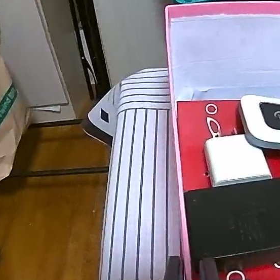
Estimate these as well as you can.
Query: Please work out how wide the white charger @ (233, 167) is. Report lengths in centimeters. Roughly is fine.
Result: About 4 cm, judging by the image.
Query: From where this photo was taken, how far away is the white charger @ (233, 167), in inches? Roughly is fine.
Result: Depth: 11 in.
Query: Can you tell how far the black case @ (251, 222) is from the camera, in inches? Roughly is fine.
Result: Depth: 10 in.
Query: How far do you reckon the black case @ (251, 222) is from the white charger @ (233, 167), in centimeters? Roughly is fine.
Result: My estimate is 5 cm.
